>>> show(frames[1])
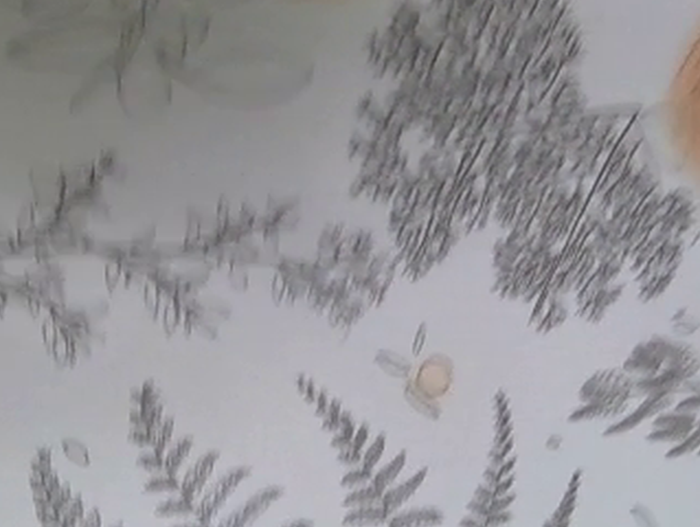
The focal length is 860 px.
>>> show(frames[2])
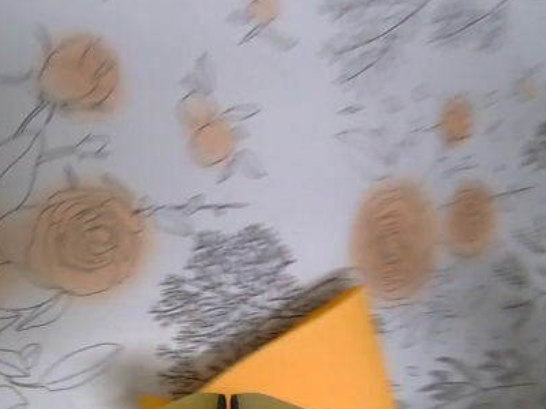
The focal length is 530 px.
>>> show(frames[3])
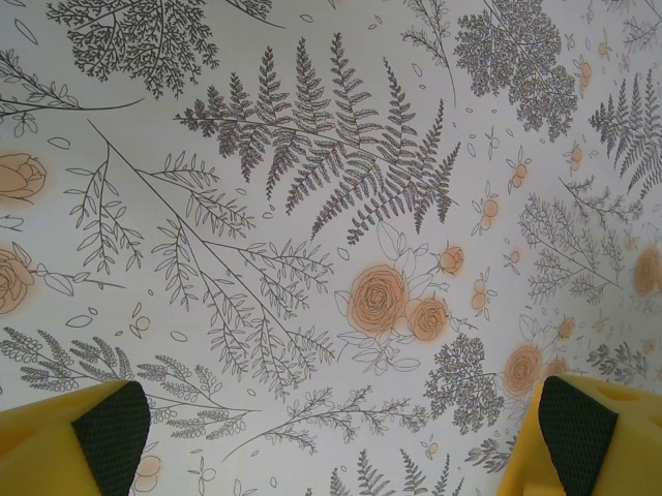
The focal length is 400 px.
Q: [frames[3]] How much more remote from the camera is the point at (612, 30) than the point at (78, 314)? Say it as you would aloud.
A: Thirteen centimetres
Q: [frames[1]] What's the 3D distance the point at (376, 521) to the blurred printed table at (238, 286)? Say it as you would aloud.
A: Six centimetres
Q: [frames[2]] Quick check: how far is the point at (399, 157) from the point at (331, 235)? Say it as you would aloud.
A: Four centimetres
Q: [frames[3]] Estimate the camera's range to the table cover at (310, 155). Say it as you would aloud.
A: Twenty centimetres
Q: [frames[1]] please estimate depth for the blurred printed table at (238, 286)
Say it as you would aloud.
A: Fifteen centimetres
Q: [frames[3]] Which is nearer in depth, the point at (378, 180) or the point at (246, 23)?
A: The point at (246, 23)
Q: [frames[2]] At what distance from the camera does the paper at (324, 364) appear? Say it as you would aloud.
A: Sixteen centimetres
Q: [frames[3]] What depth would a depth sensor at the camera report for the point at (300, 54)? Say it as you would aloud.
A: Nineteen centimetres
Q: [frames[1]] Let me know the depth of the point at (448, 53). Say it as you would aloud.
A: Sixteen centimetres
